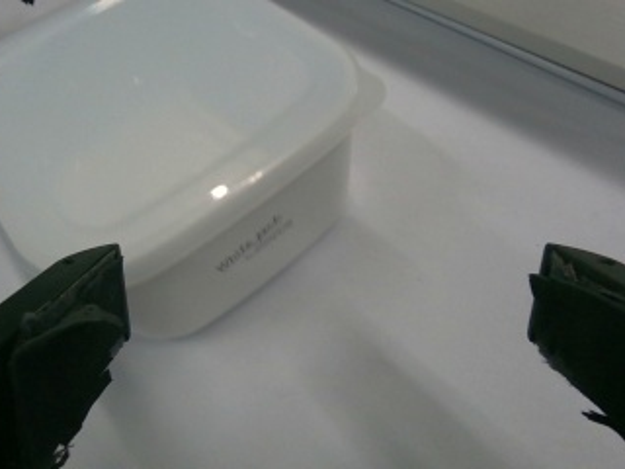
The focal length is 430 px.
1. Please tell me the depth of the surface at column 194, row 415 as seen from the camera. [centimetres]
14.1 centimetres, roughly.
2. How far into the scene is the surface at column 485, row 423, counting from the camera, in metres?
The camera is 0.136 metres from the surface at column 485, row 423.
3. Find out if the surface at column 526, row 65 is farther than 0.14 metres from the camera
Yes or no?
yes
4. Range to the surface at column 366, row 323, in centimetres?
It's about 15.5 centimetres away.
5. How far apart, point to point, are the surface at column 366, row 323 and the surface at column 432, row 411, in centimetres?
Close to 3.5 centimetres.
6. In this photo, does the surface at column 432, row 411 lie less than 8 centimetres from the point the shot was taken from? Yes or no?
no
